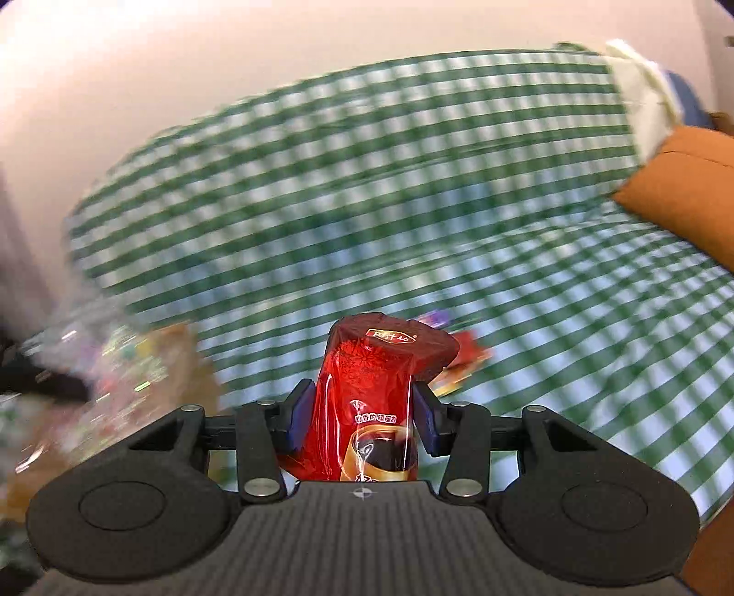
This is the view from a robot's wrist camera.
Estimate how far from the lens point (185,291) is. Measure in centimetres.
66.4 cm
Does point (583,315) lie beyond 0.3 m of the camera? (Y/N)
Y
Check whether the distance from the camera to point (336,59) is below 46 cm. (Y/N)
N
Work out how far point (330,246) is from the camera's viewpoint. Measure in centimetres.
66.3 cm
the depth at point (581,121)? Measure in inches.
23.6 in
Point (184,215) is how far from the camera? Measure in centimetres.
61.9 cm
